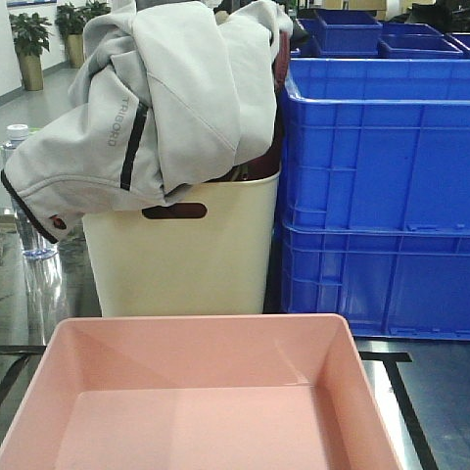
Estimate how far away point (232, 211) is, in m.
0.575
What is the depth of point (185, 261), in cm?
60.8
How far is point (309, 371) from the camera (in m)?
0.576
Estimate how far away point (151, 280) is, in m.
0.617
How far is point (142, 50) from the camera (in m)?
0.447
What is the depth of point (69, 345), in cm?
54.4
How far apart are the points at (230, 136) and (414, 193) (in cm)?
24.9
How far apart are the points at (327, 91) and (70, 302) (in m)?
0.547
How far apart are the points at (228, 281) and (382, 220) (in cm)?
20.7
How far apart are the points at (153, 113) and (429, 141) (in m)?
0.317
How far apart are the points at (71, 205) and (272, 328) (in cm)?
25.7
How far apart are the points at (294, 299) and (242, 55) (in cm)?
32.2
